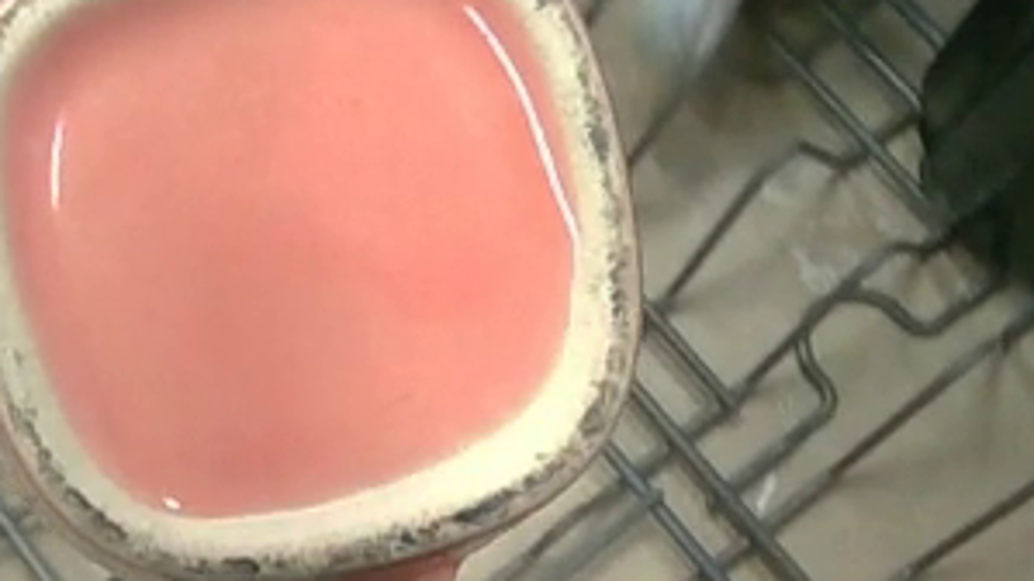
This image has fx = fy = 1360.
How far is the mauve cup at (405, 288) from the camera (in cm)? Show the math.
Real span ≈ 4.4 cm
Edge pixels: (62, 531), (619, 138)
Span in the image = √((619 − 62)² + (531 − 138)²) = 682 px
Depth = focal length × real span / span in the image = 1360 × 4.4 / 682 = 8.8 cm
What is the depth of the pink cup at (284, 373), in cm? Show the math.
Real span ≈ 4.4 cm
Edge pixels: (60, 531), (621, 138)
Span in the image = √((621 − 60)² + (531 − 138)²) = 685 px
Depth = focal length × real span / span in the image = 1360 × 4.4 / 685 = 8.7 cm
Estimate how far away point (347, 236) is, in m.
0.088
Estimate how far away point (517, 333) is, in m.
0.088
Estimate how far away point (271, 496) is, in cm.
8.8
